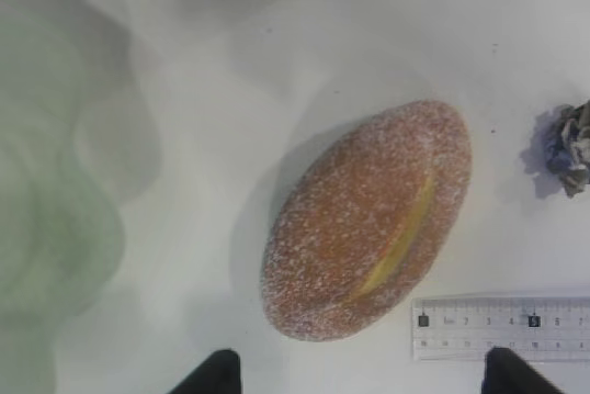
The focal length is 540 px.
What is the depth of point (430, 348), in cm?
25.4
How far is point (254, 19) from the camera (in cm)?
25.5
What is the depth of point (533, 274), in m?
0.251
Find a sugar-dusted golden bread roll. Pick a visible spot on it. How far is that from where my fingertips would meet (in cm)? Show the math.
Where the fingertips would meet: pixel (361, 387), depth ~ 12.0 cm
Sugar-dusted golden bread roll: pixel (364, 224), depth ~ 19.2 cm
Ahead = object depth - fingertip depth = 19.2 - 12.0 = 7.2 cm
Right of the fingertips ~ 0.2 cm
Down from the fingertips ~ -3.9 cm
Distance = sqrt(ahead**2 + right**2 + down**2) = sqrt(7.2**2 + 0.2**2 + (-3.9)**2) = 8.2 cm
